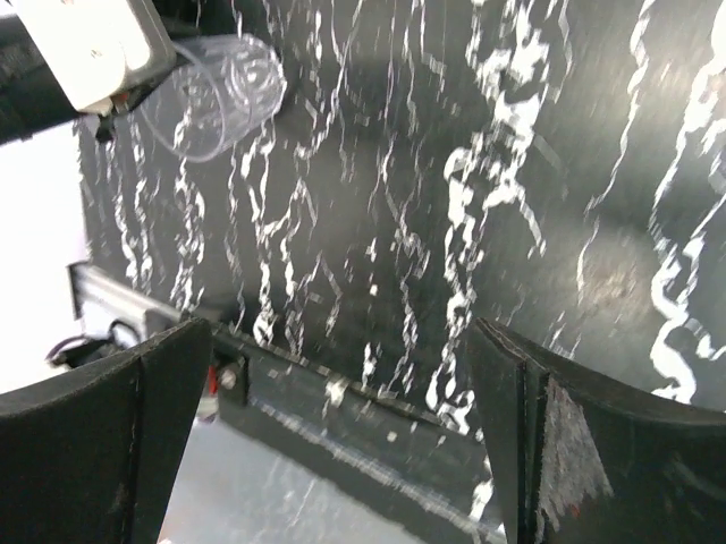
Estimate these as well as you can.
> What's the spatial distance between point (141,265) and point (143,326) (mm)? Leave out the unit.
91
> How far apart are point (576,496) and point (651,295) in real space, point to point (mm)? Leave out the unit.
226
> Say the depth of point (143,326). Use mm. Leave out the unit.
617
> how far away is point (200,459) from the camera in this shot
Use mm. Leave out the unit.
617
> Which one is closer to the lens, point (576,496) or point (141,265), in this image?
point (576,496)
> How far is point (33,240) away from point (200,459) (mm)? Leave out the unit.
401
